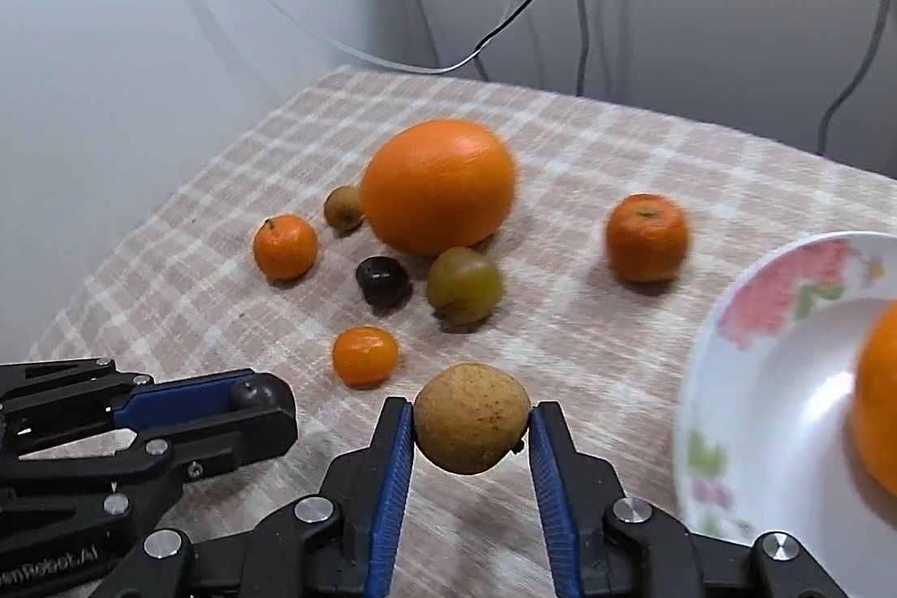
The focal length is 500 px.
Q1. Would a person facing the camera need to reach to their left to get the white floral-rimmed plate near (x=789, y=305)?
A1. Yes

Q2. To slide the white floral-rimmed plate near (x=789, y=305) to the horizontal centre of the photo, which way should it move, right or left?
A2. Left

